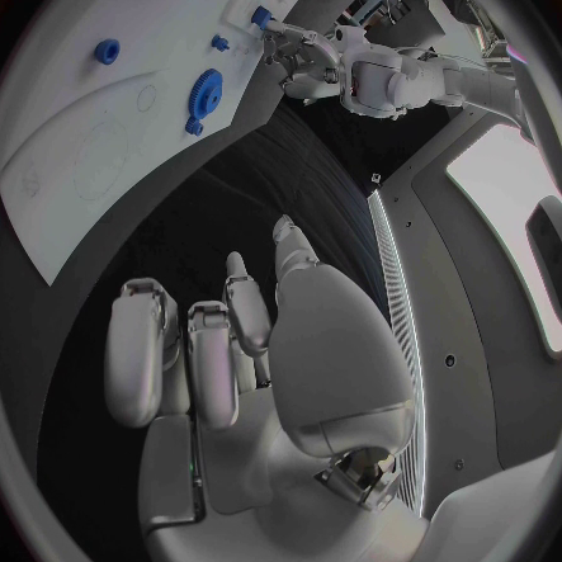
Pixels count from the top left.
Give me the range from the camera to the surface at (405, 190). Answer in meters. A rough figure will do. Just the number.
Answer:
2.21
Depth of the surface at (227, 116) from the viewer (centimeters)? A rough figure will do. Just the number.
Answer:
27
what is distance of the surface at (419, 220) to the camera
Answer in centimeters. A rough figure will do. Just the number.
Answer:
178
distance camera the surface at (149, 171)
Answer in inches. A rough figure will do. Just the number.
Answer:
6
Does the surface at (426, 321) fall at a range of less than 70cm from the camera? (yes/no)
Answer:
no
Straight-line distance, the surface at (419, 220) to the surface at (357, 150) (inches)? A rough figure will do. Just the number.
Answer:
59
